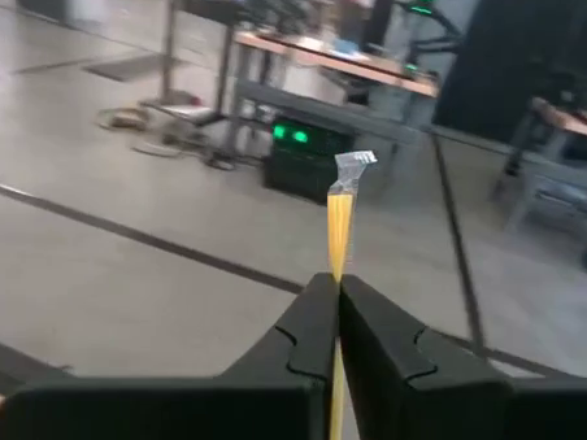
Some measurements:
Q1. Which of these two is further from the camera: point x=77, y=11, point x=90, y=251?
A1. Point x=77, y=11

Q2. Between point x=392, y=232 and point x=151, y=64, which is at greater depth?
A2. Point x=151, y=64

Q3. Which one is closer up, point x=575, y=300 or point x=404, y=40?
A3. Point x=575, y=300

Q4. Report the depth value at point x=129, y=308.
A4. 1.63 m

